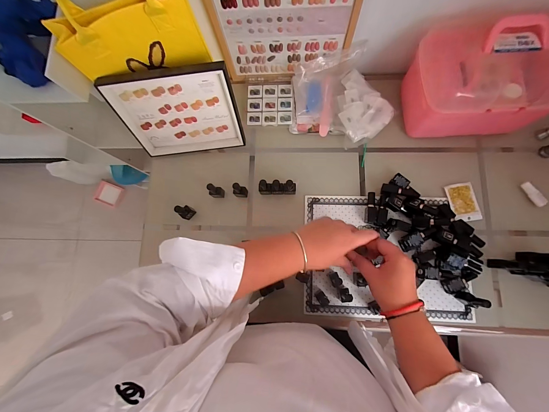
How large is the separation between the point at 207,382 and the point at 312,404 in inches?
3.72

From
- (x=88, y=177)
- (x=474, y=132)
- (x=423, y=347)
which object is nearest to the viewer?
(x=423, y=347)

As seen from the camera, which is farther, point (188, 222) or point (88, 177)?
point (88, 177)

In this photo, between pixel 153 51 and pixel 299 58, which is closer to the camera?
pixel 153 51

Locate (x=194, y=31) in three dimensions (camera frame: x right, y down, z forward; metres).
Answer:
(-0.163, -0.358, 0.506)

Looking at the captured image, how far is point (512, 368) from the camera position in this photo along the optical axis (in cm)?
83.6

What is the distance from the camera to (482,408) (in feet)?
0.92

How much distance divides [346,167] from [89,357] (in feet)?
2.02

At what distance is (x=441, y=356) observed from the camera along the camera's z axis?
1.110 feet

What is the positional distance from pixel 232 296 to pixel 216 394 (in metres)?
0.14

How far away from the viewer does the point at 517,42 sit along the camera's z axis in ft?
1.61

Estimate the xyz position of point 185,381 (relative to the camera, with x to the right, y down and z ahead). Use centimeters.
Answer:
(-7.5, 14.7, 20.8)

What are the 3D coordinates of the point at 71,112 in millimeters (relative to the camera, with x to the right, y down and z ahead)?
(-583, -269, 711)

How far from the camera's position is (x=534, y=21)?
0.47m

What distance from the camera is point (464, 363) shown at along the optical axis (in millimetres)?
1089

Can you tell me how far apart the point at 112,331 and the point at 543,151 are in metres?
0.97

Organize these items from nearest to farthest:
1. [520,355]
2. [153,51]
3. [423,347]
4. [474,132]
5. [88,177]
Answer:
[423,347]
[153,51]
[474,132]
[520,355]
[88,177]

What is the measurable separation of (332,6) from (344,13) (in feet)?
0.12

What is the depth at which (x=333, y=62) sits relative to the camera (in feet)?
2.12

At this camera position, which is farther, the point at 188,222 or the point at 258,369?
the point at 188,222

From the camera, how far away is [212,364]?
0.765 feet

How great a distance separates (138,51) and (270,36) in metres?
0.30

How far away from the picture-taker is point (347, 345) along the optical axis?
0.52 metres
